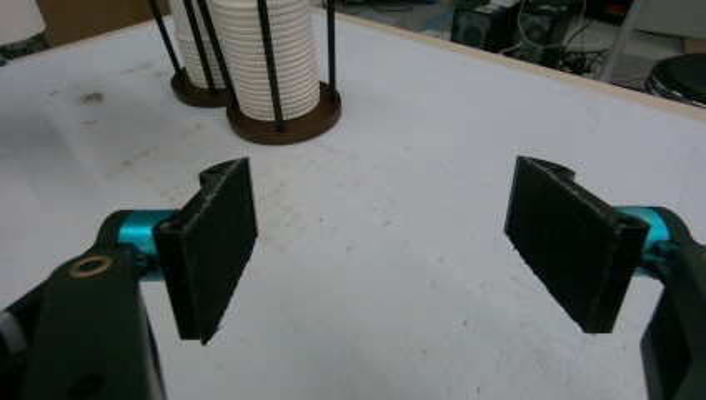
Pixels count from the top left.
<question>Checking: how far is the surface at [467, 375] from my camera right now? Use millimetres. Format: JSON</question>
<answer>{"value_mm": 171}</answer>
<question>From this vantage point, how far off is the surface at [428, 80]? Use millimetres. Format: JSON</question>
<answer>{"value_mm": 389}</answer>
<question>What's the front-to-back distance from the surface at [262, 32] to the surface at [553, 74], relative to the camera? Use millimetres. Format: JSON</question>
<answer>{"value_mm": 142}</answer>
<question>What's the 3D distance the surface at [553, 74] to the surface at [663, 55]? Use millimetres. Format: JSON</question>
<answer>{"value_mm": 2092}</answer>
